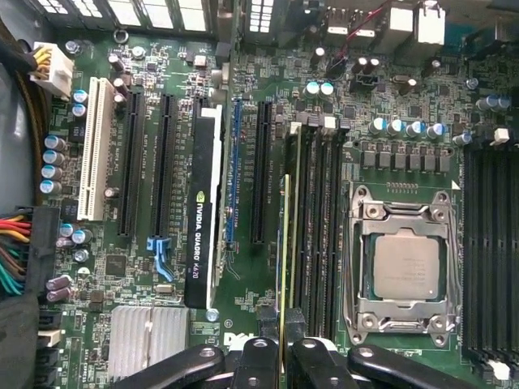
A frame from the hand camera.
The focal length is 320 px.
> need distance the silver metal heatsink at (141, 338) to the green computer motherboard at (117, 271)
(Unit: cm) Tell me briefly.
Best guess: 4.3 centimetres.
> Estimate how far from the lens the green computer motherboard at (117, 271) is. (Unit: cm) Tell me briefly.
The depth is 19.7 centimetres.
